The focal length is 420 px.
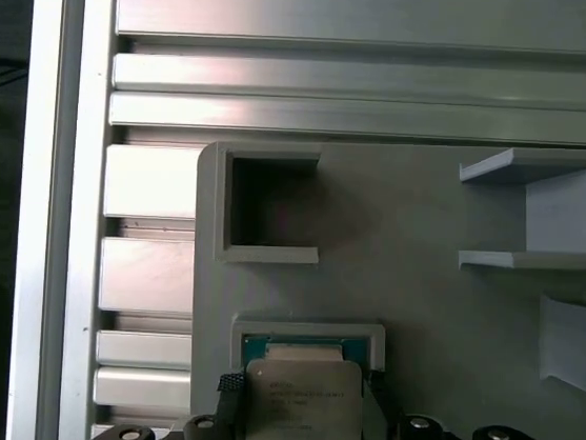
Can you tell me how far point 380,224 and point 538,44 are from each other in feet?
0.345

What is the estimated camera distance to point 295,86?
181mm

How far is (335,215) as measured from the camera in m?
0.171

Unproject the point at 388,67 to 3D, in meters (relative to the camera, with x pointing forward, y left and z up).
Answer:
(0.182, -0.041, 0.066)

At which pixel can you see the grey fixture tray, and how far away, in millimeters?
[417,252], 171 millimeters

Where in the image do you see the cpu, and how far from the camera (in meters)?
[304,412], 0.150 meters

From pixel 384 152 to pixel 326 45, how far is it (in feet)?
0.176

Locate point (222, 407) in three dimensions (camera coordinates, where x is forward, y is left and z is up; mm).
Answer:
(125, 21, -57)

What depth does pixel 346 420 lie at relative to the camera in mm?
150

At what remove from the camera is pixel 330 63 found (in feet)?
0.595

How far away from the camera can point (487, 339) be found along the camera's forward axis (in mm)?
170

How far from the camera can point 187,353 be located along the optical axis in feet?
0.571

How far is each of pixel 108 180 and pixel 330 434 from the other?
0.444 ft

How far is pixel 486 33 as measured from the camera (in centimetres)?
18.3

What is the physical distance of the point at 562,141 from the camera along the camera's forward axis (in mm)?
181

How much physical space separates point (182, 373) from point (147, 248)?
55 millimetres
